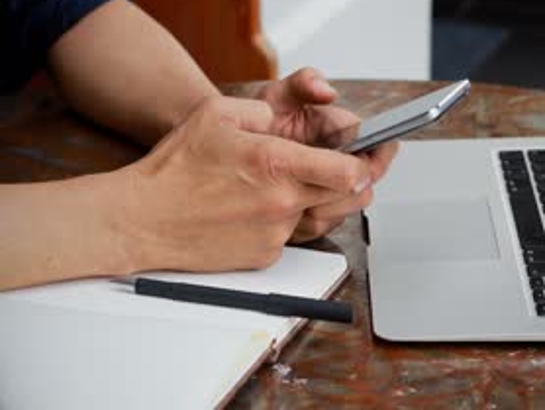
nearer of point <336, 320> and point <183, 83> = point <336, 320>
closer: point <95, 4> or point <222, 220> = point <222, 220>
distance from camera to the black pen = 131 cm
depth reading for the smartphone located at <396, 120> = 135 cm
